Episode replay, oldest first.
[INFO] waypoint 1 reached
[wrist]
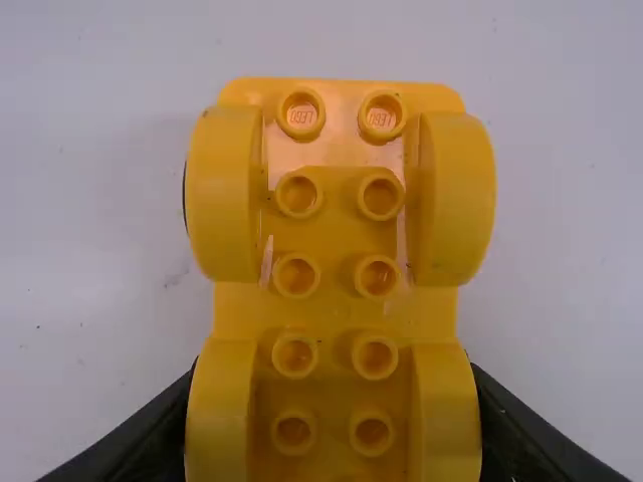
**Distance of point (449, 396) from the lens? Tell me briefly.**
Around 7.4 centimetres.

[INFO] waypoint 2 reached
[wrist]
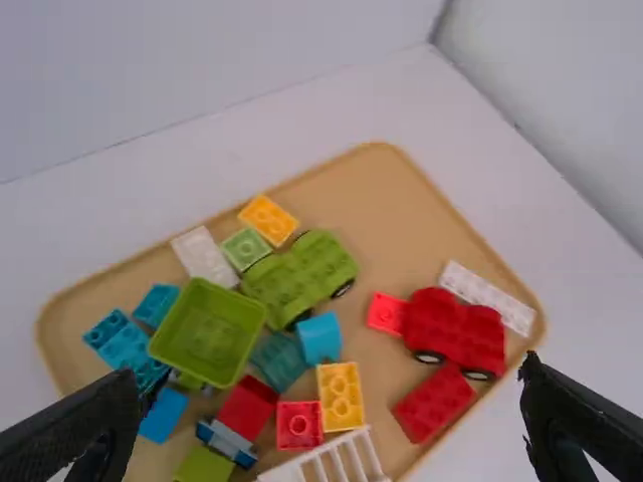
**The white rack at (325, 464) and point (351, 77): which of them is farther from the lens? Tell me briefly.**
Point (351, 77), I'd say.

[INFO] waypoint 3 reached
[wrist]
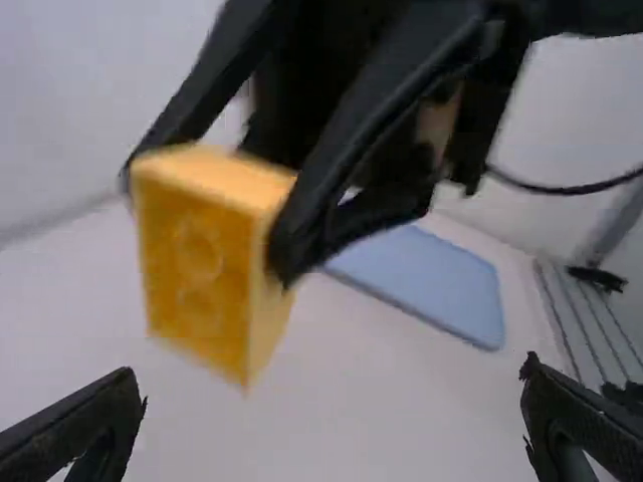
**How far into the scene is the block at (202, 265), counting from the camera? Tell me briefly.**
Depth: 7.7 centimetres.

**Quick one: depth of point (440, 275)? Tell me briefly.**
Around 66.9 centimetres.

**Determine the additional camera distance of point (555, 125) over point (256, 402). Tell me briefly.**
39.4 centimetres.

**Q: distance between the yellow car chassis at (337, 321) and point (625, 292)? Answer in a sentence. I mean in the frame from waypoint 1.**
They're about 9.1 centimetres apart.

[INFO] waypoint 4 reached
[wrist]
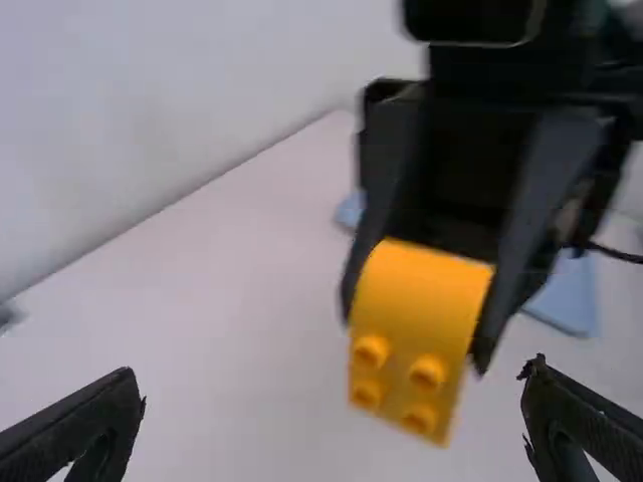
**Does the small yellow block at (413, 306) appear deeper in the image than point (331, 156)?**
No

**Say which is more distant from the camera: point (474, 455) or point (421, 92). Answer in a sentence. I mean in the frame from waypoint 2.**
That would be point (421, 92).

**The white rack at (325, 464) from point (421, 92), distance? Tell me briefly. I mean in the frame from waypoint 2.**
Around 44.3 centimetres.

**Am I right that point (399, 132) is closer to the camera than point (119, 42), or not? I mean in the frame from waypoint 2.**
No

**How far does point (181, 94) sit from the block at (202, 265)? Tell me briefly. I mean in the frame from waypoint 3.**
roughly 4.1 centimetres

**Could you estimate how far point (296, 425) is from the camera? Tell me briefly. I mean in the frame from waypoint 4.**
Looks like 33.6 centimetres.

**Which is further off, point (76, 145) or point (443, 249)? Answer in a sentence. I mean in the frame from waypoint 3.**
Point (443, 249) is further away.

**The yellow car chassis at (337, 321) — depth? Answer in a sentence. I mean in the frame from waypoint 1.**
It's about 8.0 centimetres away.

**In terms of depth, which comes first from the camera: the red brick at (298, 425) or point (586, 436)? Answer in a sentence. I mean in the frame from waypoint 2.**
Point (586, 436) sits closer.

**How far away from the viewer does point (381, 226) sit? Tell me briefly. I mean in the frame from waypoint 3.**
Around 11.2 centimetres.

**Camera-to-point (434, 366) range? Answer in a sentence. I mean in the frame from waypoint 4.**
It's roughly 9.4 centimetres from the lens.

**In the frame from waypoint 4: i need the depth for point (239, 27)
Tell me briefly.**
About 51.7 centimetres from the camera.

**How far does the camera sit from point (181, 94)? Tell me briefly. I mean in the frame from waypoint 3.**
About 8.9 centimetres.

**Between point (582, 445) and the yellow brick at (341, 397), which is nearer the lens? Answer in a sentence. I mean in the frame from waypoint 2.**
Point (582, 445) is in front.

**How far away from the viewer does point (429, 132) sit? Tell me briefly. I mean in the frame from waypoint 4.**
Maybe 13.3 centimetres.

